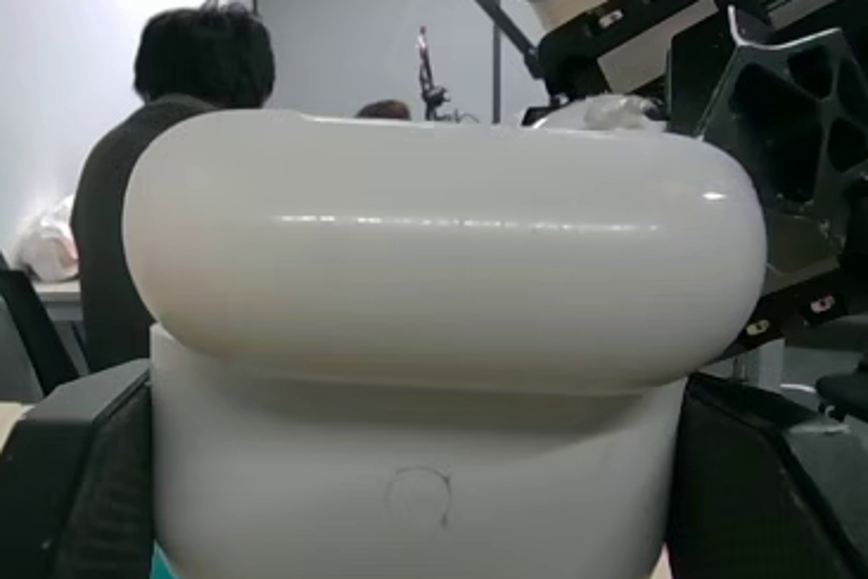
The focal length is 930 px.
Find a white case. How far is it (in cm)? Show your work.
Position in the image: (411, 390)
Edges: (151, 365), (681, 394)
Apparent span = sqrt((681 - 151)^2 + (394 - 365)^2) = 531 px
Physical span: about 5.0 cm
Distance from the camera = focal length * physical span / apparent span = 930 * 5.0 / 531 = 8.8 cm
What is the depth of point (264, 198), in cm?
7.6
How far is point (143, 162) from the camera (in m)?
0.082
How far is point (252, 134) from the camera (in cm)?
8.0
